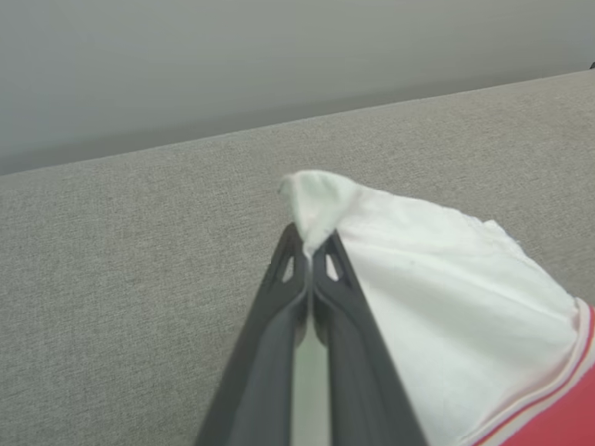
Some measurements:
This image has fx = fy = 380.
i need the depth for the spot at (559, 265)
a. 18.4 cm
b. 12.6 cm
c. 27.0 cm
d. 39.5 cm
c
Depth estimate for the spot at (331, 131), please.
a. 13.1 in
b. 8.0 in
a
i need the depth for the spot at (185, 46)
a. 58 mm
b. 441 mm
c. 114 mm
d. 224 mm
b
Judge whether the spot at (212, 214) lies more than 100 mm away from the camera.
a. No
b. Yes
b
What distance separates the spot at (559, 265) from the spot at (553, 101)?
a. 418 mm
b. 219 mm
b
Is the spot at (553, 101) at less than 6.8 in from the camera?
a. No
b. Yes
a
